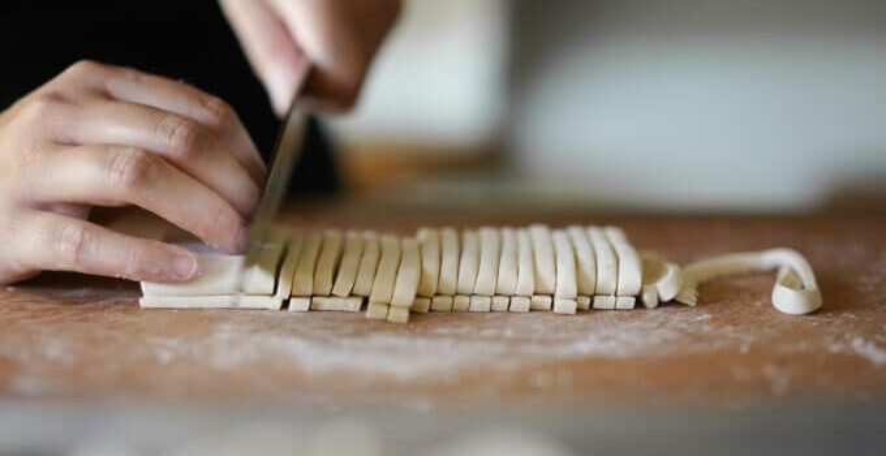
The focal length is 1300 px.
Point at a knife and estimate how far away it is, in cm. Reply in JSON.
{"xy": [279, 171], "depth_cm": 54.3}
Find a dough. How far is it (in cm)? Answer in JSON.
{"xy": [786, 282], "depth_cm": 51.2}
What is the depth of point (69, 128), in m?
0.487
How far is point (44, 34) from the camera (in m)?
0.652
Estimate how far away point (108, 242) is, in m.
0.475
